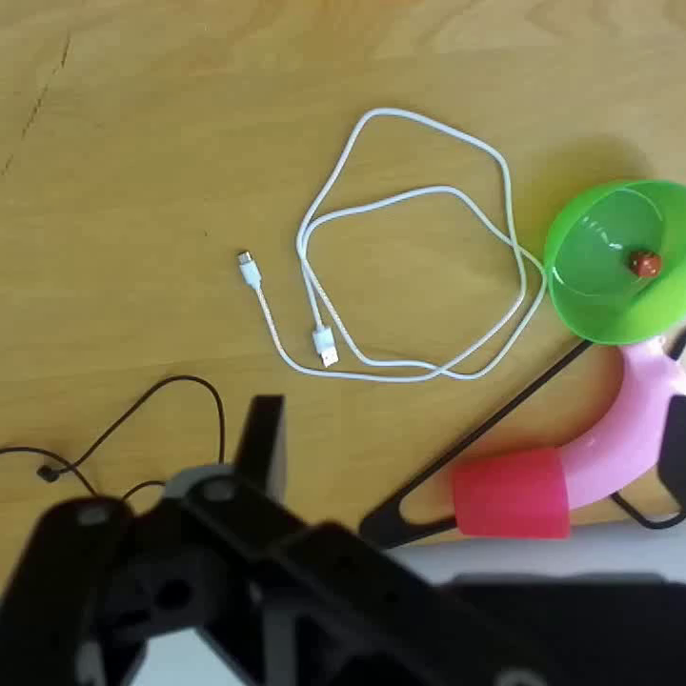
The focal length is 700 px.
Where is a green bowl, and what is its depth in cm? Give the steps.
Pixel: (619, 308)
Endpoints: (623, 182), (646, 338)
Size in pixels = sqrt((646 - 623)^2 + (338 - 182)^2) = 158 px
True size: about 11.6 cm
Depth = focal length * true size / size in pixels = 700 * 11.6 / 158 = 51.4 cm
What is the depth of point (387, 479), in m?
0.60
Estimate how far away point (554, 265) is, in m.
0.52
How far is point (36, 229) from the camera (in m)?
0.47
